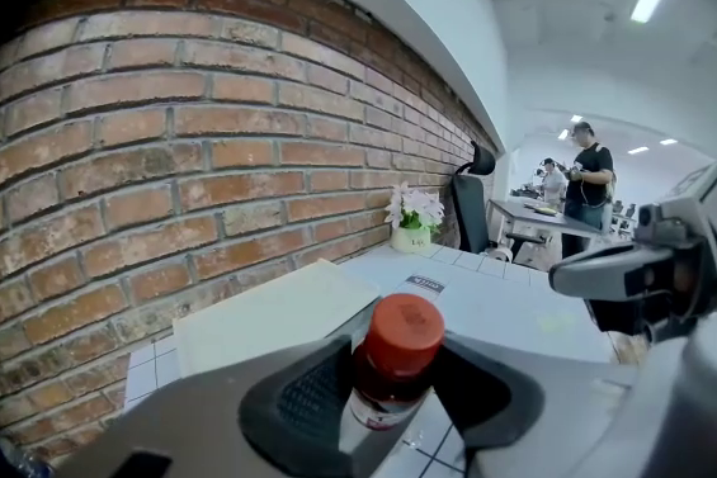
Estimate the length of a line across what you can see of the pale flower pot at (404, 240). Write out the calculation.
True span ≈ 11.7 cm
Opposite edges: (391, 241), (429, 239)
Apparent span = √((429 - 391)² + (241 - 239)²) = 38 px
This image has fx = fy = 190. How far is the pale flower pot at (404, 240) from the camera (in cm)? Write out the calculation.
Depth = focal length · true span / apparent span = 190 · 11.7 / 38 = 58.5 cm
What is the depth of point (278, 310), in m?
0.211
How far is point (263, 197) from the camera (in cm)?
31.8
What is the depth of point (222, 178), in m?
0.253
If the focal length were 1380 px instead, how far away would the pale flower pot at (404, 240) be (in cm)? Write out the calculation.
Depth = focal length · true span / apparent span = 1380 · 11.7 / 38 = 424.9 cm
